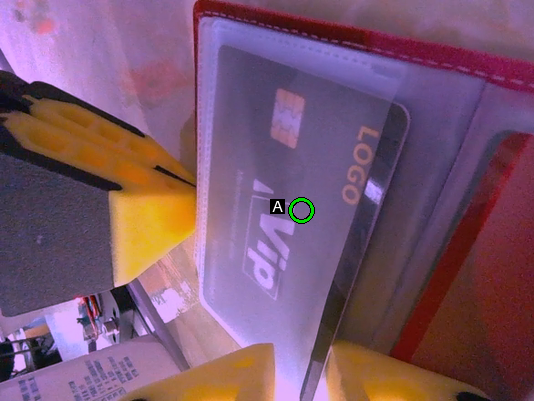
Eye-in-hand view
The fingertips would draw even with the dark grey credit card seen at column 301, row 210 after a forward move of 7 mm.
